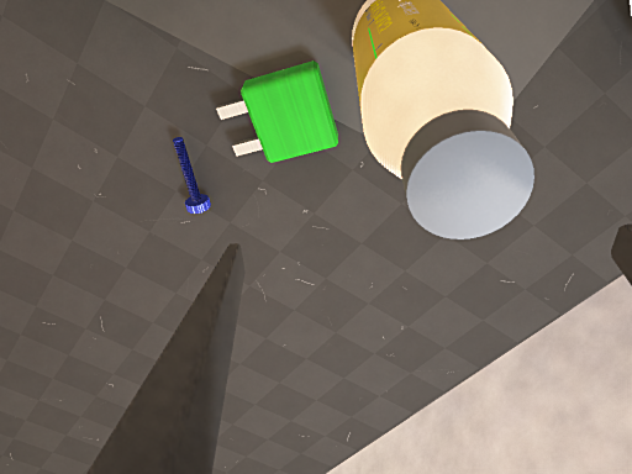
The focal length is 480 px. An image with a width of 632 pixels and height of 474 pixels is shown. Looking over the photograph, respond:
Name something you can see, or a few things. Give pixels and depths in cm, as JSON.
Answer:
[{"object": "charger", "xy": [285, 114], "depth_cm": 24.5}, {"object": "bottle", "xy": [433, 101], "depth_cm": 12.6}, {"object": "bolt", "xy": [195, 196], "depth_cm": 28.3}]

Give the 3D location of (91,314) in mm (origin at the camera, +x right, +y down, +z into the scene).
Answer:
(-166, 57, 357)

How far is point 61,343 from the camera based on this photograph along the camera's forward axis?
378 mm

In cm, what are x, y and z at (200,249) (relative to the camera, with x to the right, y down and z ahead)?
(-7.6, 0.9, 31.9)

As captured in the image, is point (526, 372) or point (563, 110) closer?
point (563, 110)

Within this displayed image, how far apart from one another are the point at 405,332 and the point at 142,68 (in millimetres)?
249

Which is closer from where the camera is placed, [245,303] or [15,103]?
[15,103]

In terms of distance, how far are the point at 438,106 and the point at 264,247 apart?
0.678 feet

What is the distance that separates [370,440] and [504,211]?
1.239ft

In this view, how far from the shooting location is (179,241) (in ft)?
1.03

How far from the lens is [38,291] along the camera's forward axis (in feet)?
1.13

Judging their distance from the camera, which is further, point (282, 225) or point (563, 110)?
point (282, 225)

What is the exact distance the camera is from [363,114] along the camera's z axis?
15.3 centimetres

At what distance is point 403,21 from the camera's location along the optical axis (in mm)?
166

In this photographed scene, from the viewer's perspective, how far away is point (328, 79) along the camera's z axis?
250 mm

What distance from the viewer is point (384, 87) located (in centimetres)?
14.2

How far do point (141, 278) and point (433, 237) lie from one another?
20.1cm

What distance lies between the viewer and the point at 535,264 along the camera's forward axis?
31.9 centimetres
